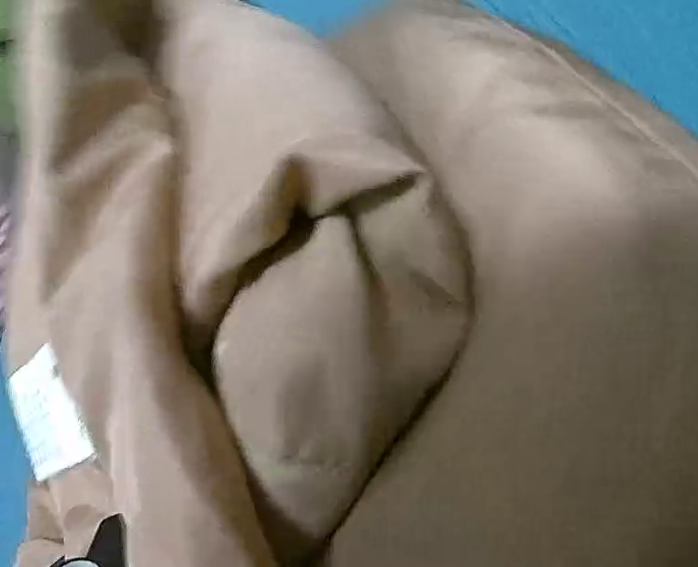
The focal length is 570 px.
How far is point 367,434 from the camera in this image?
0.243 ft

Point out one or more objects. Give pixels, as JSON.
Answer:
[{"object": "jacket", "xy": [530, 321]}, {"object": "white label", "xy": [54, 412]}]

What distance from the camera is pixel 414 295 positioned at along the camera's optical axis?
8.0 centimetres

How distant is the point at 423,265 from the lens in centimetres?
7.9

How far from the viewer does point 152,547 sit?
64 millimetres

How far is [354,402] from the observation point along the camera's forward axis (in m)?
0.074

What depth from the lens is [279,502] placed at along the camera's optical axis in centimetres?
7.3

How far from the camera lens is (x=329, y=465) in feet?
0.240

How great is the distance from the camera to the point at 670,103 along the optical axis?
191 mm

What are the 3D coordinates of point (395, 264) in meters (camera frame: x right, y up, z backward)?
(0.007, 0.003, -0.079)

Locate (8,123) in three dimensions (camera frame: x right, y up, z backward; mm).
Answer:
(-380, 195, -544)
